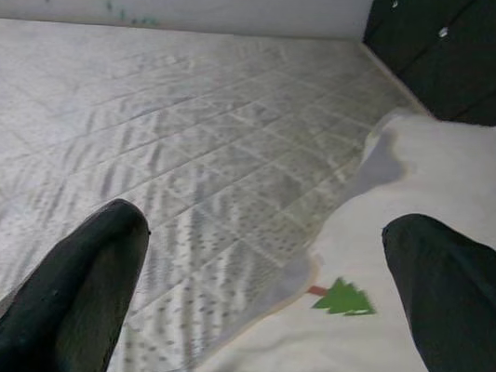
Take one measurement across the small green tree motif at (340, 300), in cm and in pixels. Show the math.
Real size ≈ 3.9 cm
Edge pixels: (324, 291), (366, 314)
Apparent size = √((366 - 324)² + (314 - 291)²) = 48 px
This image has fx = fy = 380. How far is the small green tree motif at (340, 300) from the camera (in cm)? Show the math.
Distance = focal length · real size / apparent size = 380 · 3.9 / 48 = 30.9 cm
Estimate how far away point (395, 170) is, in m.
0.463
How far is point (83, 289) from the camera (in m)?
0.066
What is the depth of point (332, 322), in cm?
30.7
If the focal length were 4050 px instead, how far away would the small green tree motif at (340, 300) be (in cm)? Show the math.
Distance = focal length · real size / apparent size = 4050 · 3.9 / 48 = 329.1 cm
